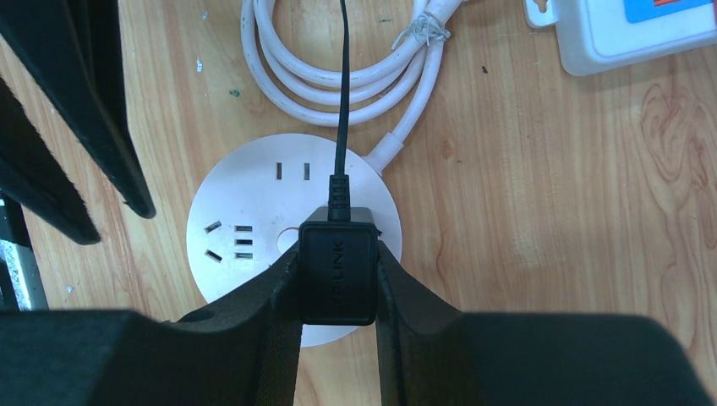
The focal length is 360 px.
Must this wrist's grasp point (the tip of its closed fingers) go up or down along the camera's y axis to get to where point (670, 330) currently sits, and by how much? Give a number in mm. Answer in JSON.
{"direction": "down", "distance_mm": 45}

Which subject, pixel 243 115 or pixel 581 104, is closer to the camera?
pixel 581 104

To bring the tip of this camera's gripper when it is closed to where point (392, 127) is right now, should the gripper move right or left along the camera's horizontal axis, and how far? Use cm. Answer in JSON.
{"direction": "right", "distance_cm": 2.5}

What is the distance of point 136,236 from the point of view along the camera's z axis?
217 millimetres

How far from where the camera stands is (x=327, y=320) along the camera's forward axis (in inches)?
4.68

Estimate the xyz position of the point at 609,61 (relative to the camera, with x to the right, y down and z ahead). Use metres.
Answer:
(0.102, -0.056, 0.145)

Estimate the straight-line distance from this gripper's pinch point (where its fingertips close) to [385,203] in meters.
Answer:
0.032

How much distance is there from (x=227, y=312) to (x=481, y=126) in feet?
0.496

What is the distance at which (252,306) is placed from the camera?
0.080 meters

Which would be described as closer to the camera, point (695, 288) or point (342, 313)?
point (342, 313)

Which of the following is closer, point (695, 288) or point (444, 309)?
point (444, 309)

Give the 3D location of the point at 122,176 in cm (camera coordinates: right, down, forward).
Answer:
(-6.1, -0.6, 9.5)

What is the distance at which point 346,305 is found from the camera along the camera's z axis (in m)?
0.119

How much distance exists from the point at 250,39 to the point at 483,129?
12.7cm

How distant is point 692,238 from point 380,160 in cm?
15.5

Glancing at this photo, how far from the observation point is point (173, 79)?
0.202 meters

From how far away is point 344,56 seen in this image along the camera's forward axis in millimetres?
183

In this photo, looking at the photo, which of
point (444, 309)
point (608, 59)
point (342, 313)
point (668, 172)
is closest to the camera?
point (444, 309)

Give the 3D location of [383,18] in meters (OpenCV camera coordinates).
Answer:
(0.014, -0.092, 0.182)

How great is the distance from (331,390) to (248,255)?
0.334 ft

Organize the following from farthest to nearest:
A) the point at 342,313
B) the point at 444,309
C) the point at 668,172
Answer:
1. the point at 668,172
2. the point at 342,313
3. the point at 444,309

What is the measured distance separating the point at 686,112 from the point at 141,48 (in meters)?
0.279

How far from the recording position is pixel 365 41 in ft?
0.605

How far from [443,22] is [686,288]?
0.578 ft

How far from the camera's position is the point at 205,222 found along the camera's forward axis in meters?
0.169

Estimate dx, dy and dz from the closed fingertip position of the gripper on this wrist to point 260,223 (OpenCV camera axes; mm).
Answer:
(-38, -9, 19)

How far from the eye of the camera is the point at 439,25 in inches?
6.71
